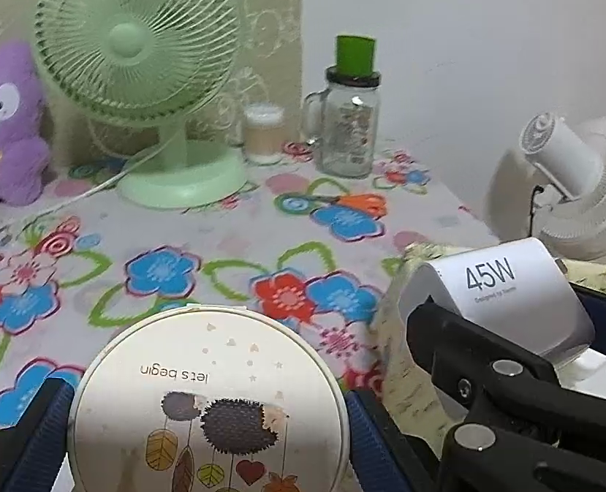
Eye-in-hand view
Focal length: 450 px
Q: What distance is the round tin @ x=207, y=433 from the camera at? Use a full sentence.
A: The photo places the round tin @ x=207, y=433 at a depth of 10.3 cm.
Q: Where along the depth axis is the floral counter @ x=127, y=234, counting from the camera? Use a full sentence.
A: From where the picture was taken, the floral counter @ x=127, y=234 is about 46.8 cm away.
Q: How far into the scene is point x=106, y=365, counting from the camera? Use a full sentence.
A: Point x=106, y=365 is at a depth of 10.8 cm.
